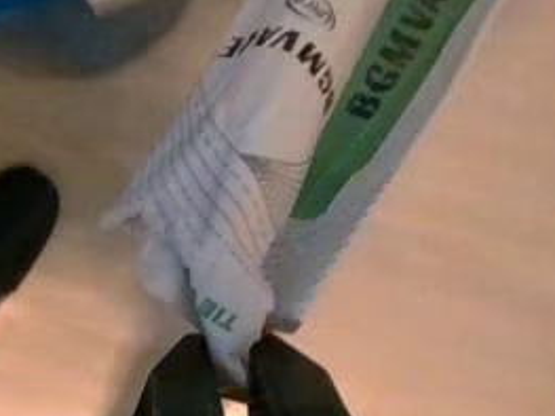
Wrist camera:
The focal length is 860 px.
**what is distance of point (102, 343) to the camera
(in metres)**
0.630 m, roughly.

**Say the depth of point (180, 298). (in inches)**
Depth: 3.9 in.

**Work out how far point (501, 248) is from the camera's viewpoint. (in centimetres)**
Estimated at 64.1 cm.

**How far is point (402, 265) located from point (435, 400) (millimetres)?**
That's roughly 99 mm.

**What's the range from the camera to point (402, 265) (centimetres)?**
63.8 cm from the camera.

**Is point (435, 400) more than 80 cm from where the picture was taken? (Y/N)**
N.

